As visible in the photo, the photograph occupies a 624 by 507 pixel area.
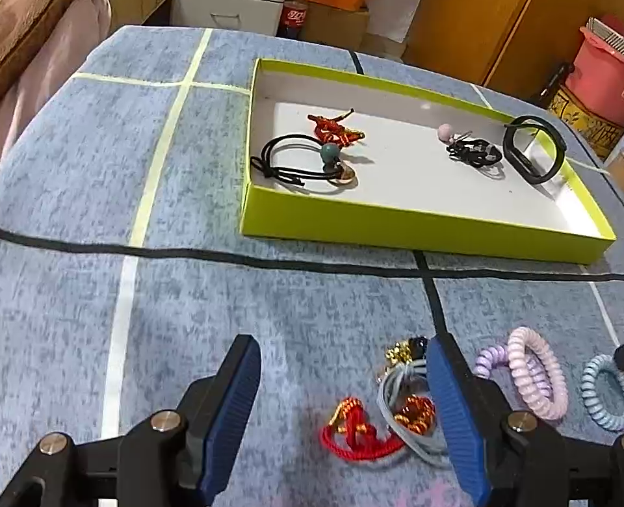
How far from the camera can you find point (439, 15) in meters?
1.321

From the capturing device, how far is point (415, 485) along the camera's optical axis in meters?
0.144

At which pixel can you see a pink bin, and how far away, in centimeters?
(620, 75), 76.8 centimeters

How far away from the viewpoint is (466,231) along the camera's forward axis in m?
0.217

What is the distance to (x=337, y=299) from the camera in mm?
196

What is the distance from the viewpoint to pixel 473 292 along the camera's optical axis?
0.713ft

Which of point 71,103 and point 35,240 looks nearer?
point 35,240

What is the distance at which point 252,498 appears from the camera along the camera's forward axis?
0.427 ft

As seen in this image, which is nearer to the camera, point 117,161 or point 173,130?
point 117,161

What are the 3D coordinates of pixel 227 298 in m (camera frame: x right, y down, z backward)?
(-0.039, 0.021, -0.181)

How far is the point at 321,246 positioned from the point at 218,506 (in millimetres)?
139

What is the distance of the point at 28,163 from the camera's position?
197 mm

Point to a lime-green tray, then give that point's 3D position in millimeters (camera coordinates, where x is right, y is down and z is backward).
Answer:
[413, 230], at (55, -12, -212)

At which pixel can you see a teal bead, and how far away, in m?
(331, 153), 0.252 m

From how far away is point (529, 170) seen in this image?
31.4 centimetres

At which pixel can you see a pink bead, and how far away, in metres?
(445, 132), 0.311 metres

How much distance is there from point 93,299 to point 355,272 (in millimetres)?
132

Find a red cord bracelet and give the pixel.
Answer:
[354,432]

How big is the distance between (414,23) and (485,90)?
4.726 ft

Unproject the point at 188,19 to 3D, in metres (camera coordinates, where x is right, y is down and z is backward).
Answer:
(-0.440, -0.792, -1.158)

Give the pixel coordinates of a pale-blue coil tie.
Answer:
(608, 393)

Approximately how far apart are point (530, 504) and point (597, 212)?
0.999 feet

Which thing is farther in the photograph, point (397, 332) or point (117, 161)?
point (117, 161)
